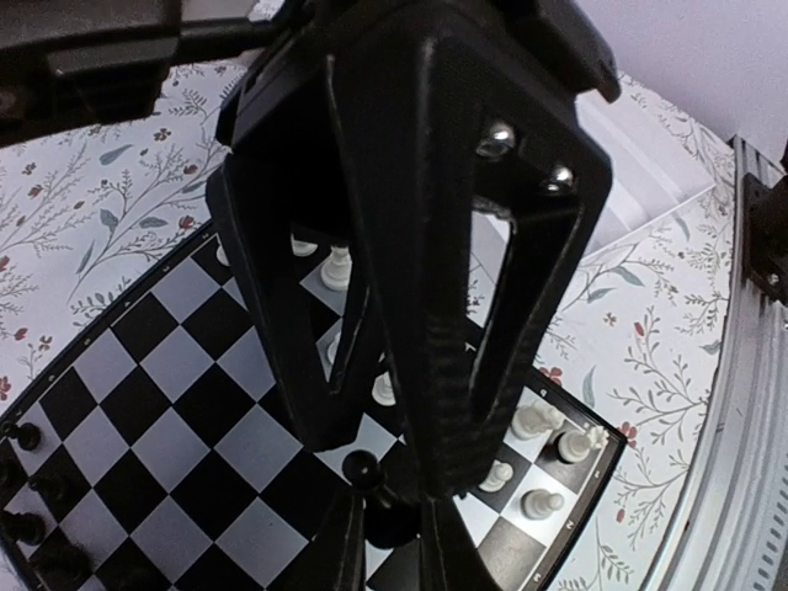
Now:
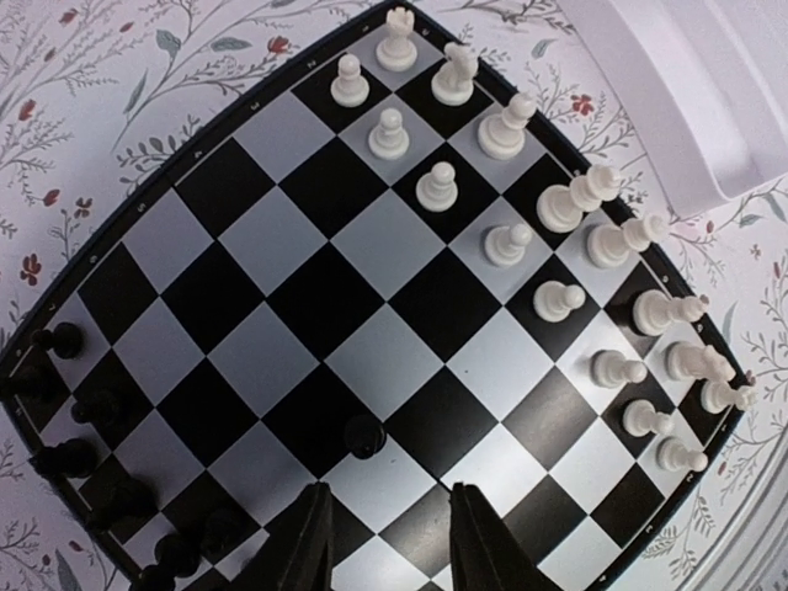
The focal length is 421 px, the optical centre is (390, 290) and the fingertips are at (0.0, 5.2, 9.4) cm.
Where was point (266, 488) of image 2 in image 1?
[174, 550]
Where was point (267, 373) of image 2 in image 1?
[174, 459]
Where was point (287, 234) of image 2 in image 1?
[187, 358]
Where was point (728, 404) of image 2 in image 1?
[588, 450]
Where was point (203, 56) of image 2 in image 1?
[134, 231]
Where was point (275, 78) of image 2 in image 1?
[180, 247]
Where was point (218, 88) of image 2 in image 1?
[144, 256]
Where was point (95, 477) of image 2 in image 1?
[43, 546]
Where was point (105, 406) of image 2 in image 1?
[54, 484]
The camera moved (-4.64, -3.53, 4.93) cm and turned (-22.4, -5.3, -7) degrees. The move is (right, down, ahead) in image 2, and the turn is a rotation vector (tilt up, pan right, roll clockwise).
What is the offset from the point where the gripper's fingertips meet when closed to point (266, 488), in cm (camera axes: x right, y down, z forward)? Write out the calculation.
Same point in image 1: (174, 550)
Lens distortion: too large to triangulate
Estimated depth ≈ 14.3 cm
Right of the camera ≈ -4.7 cm
Down from the camera ≈ 7.5 cm
From the fingertips = (right, down, depth) - fingertips = (-4.7, 7.5, 14.3) - (0.0, 5.2, 9.4) = (-4.7, 2.3, 4.9) cm
Would the fingertips close on that exact spot? no
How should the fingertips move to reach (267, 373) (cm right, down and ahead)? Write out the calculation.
Same point in image 1: (174, 459)
Lens distortion: too large to triangulate
Estimated depth ≈ 14.9 cm
Right of the camera ≈ -4.5 cm
Down from the camera ≈ 3.1 cm
From the fingertips = (right, down, depth) - fingertips = (-4.5, 3.1, 14.9) - (0.0, 5.2, 9.4) = (-4.5, -2.1, 5.5) cm
Would the fingertips close on that exact spot? no
